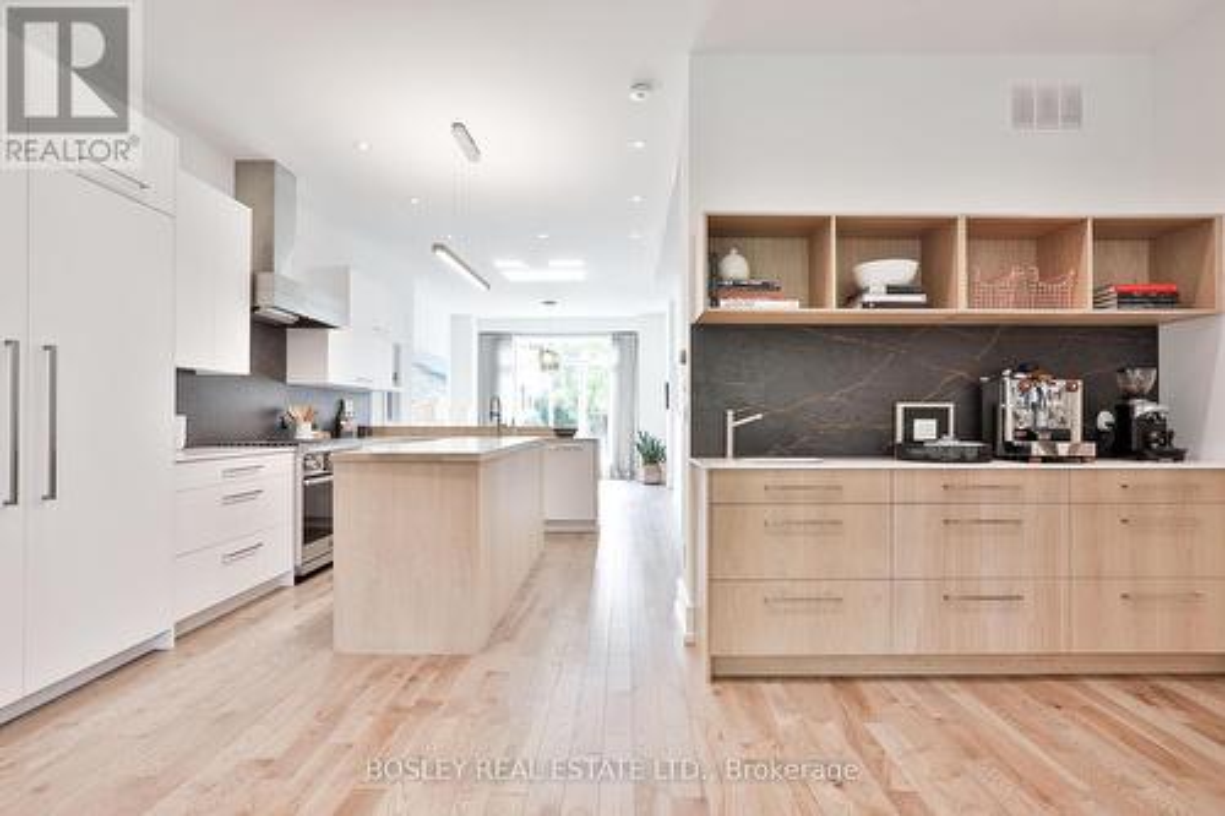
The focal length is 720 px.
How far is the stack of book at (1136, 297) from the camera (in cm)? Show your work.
Endpoints: (1093, 297), (1180, 295)
Real size ≈ 37.5 cm
Apparent size = √((1180 - 1093)² + (297 - 295)²) = 87 px
Distance from the camera = focal length × real size / apparent size = 720 × 37.5 / 87 = 310.3 cm
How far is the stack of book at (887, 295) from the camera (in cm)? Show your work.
Endpoints: (848, 299), (928, 298)
Real size ≈ 34.3 cm
Apparent size = √((928 - 848)² + (299 - 298)²) = 80 px
Distance from the camera = focal length × real size / apparent size = 720 × 34.3 / 80 = 308.7 cm
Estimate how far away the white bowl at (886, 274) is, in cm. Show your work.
Endpoints: (853, 273), (918, 270)
Real size ≈ 28.3 cm
Apparent size = √((918 - 853)² + (273 - 270)²) = 65 px
Distance from the camera = focal length × real size / apparent size = 720 × 28.3 / 65 = 313.5 cm
